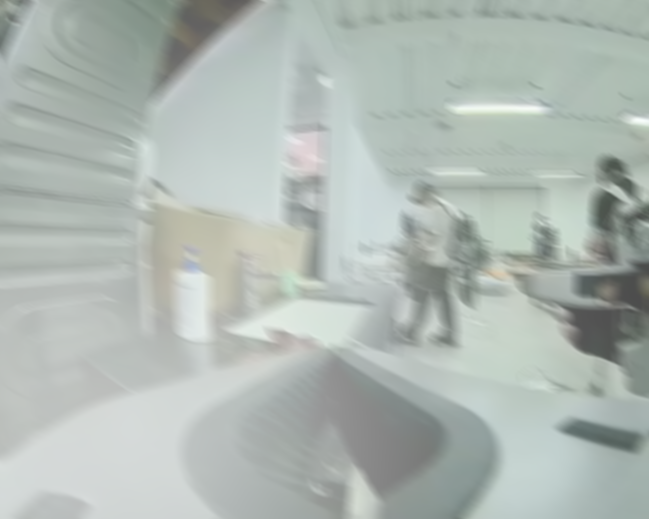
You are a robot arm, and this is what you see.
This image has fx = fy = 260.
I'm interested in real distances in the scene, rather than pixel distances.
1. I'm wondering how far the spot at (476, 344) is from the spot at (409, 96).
around 3.08 m
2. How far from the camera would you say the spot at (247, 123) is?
around 1.45 m
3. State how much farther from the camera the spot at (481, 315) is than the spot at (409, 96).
around 0.43 m
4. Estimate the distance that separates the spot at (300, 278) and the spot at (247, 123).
around 1.04 m
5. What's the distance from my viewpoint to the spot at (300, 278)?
around 1.32 m
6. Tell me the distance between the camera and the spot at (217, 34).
around 1.31 m
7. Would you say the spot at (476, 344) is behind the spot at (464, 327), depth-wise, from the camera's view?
no
